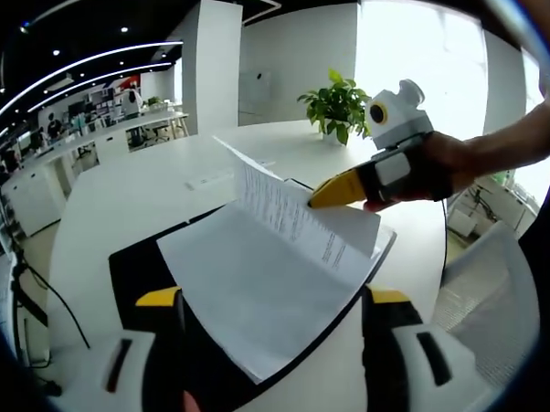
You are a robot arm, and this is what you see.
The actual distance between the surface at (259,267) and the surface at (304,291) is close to 8 cm.
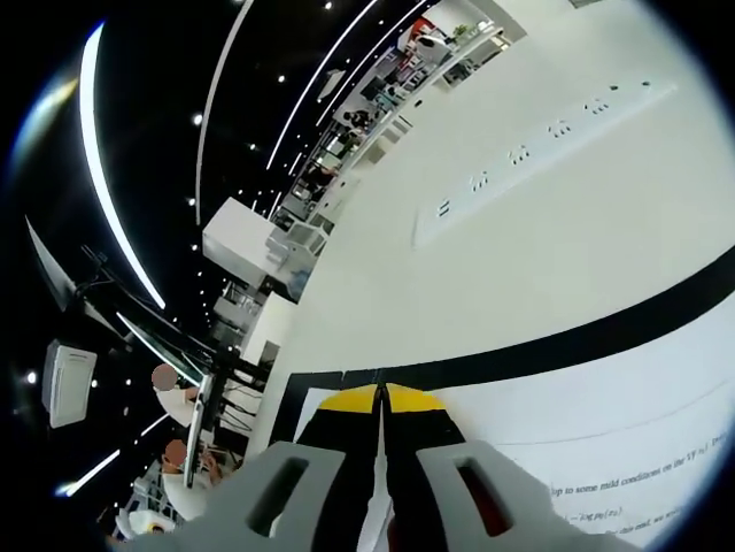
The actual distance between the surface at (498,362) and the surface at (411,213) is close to 21 cm.
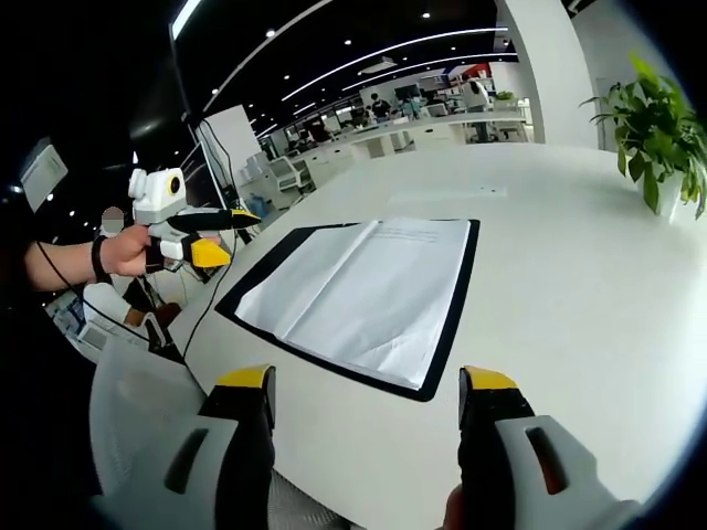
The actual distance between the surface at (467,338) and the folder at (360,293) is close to 15 cm.
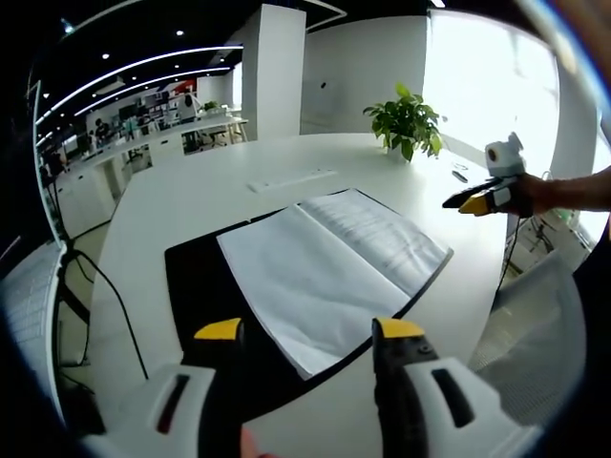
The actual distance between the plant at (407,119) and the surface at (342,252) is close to 75 cm.
